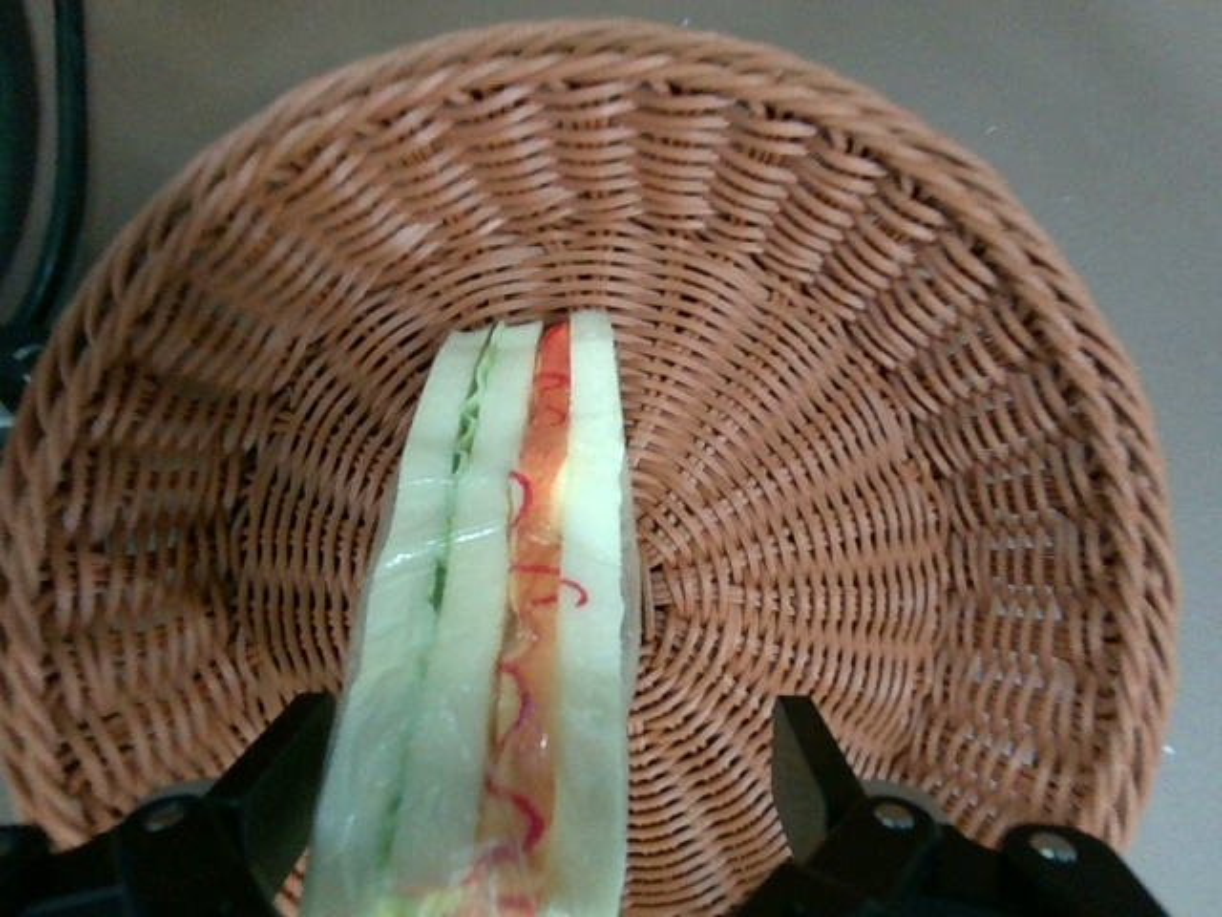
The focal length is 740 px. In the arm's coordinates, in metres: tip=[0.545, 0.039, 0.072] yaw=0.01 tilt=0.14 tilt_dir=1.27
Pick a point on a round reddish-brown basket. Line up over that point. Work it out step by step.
Round reddish-brown basket: at (898, 467)
Where the gripper would land: (561, 705)
Offset right in the picture ≈ 0.102 m
Offset up in the picture ≈ 0.050 m
Picture right, in the arm's axes = (cos(yaw), sin(yaw)) = (cos(0.01), sin(0.01)) = (1.000, 0.010)
Picture up, in the arm's axes = (-sin(yaw), cos(yaw)) = (-0.010, 1.000)
Move = offset right × picture right + offset up × picture up = 0.102 × (1.000, 0.010) + 0.050 × (-0.010, 1.000) = (0.101, 0.051) m
New position = tip + move = (0.545, 0.039) + (0.101, 0.051) = (0.646, 0.090) m
Distance to move = √(0.101² + 0.051²) = 0.113 m
Lined up before moving (within 0.02 m)? 0.113 ≥ 0.02, so no
